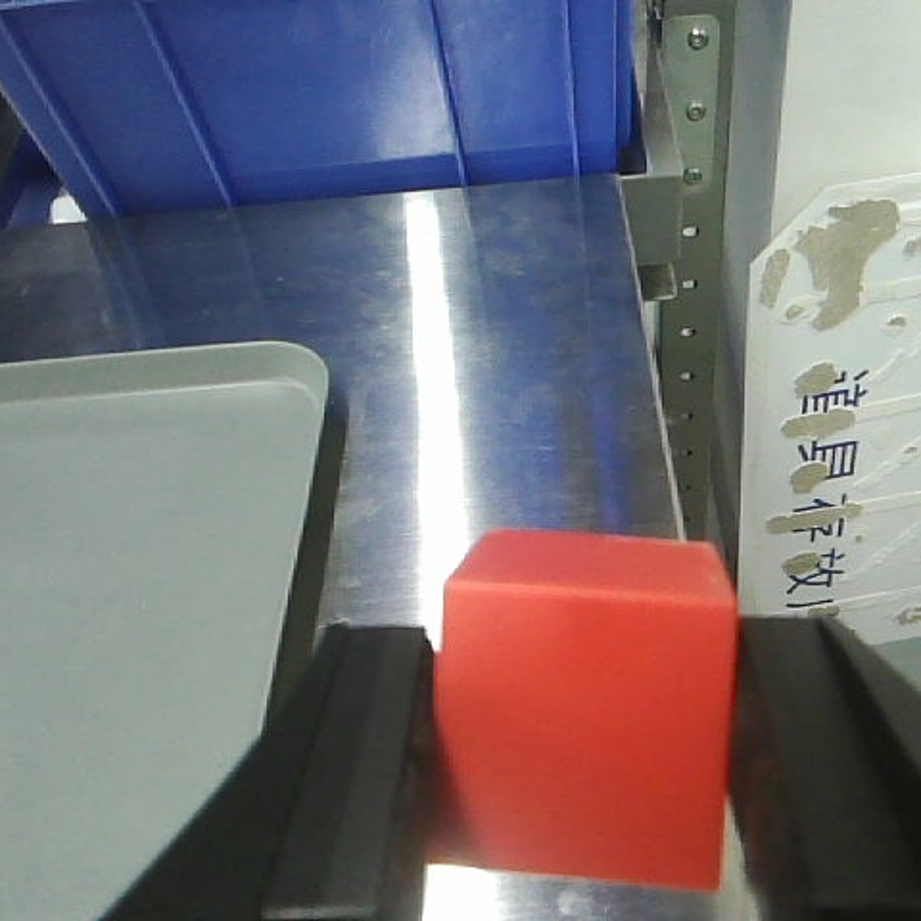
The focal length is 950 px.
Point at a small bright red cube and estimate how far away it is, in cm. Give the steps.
Pixel: (584, 693)
Endpoints: (569, 877), (595, 534)
Size in pixels = √((595 - 569)² + (877 - 534)²) = 344 px
Real size ≈ 3.8 cm
Depth = focal length × real size / size in pixels = 950 × 3.8 / 344 = 10.5 cm
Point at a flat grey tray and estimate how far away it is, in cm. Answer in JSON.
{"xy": [121, 578], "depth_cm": 34.1}
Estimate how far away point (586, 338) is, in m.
0.42
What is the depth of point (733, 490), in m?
1.01
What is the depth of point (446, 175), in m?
0.53
